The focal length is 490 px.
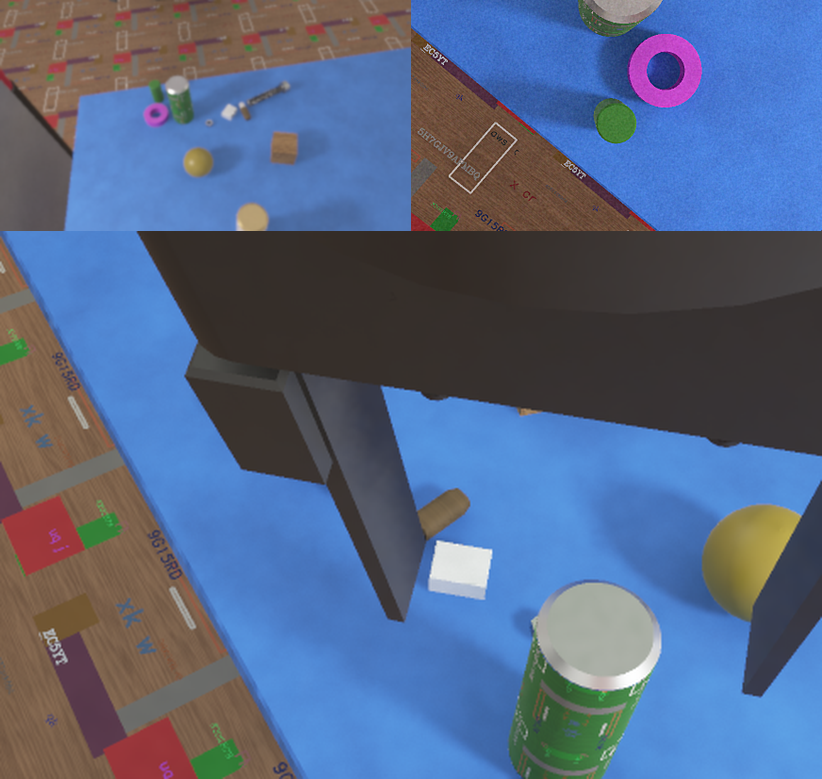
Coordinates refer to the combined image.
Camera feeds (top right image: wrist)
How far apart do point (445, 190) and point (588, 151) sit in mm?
798

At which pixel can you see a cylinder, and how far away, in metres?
(615, 120), 0.364 metres

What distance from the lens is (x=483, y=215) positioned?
1.140 metres

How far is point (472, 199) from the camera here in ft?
3.722

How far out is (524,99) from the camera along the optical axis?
42.1 centimetres

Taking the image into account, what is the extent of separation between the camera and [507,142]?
1128 mm

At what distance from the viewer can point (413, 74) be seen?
43.26 inches

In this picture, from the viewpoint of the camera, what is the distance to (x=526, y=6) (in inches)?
16.31

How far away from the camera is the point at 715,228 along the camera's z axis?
44.5 cm

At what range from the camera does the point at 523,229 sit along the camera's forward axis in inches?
45.26

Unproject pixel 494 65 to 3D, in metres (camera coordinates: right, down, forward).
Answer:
(-0.102, -0.042, 0.417)

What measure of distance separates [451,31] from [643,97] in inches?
6.54

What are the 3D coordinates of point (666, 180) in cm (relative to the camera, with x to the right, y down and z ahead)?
(4.4, 5.8, 43.7)
